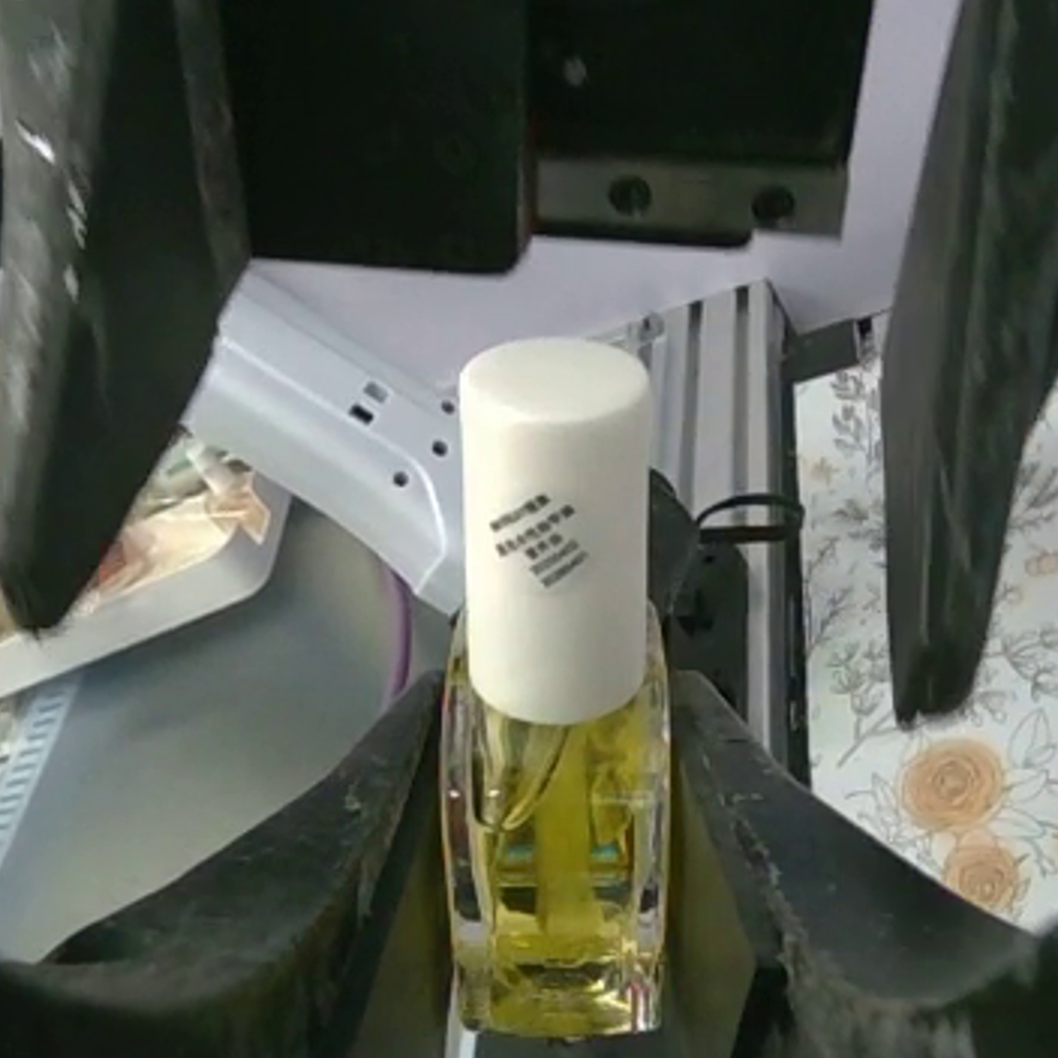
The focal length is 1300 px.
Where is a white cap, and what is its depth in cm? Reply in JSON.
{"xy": [551, 395], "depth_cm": 10.2}
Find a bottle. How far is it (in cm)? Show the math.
Location: (560, 689)
Opposite edges: (446, 689), (665, 689)
Size in the image = 665 − 446 = 219 px
Real size ≈ 2.0 cm
Distance from the camera = focal length × real size / size in the image = 1300 × 2.0 / 219 = 11.9 cm
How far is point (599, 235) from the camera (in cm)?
18.5
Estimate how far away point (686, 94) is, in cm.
17.3
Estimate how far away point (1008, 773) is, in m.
0.479
